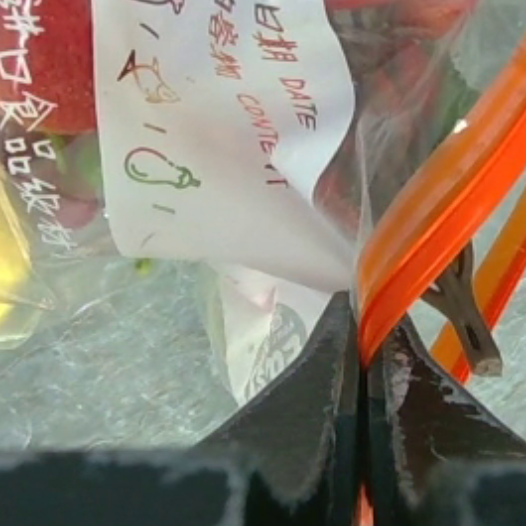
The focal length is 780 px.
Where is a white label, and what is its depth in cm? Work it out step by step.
Position in the image: (227, 98)
Opposite edges: (98, 104), (344, 58)
Apparent size = √((344 − 98)² + (104 − 58)²) = 250 px
Real size ≈ 5.0 cm
Distance from the camera = focal length × real size / apparent size = 780 × 5.0 / 250 = 15.6 cm
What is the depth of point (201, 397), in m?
0.33
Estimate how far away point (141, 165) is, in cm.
15.6
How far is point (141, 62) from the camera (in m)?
0.15
